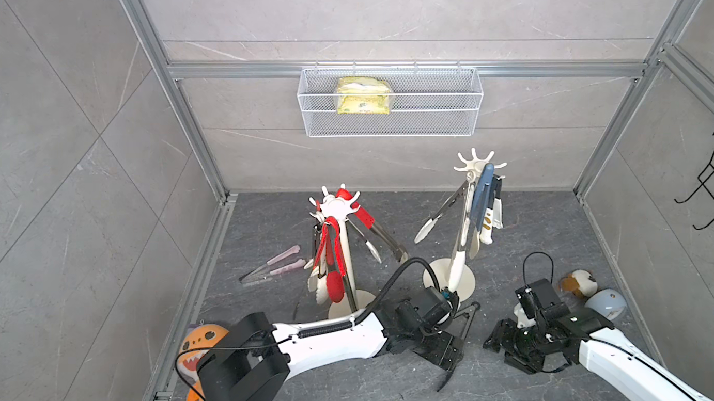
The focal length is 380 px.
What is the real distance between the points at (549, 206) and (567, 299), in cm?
33.2
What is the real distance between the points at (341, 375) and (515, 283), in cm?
51.7
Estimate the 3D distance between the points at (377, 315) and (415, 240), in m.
0.290
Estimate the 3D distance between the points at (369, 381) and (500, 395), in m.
0.293
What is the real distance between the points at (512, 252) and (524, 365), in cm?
40.9
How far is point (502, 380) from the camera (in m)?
0.856
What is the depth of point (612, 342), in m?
0.534
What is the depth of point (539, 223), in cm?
115.3
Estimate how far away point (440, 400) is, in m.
0.828
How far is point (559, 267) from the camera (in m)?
1.053
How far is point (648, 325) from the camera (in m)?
0.988
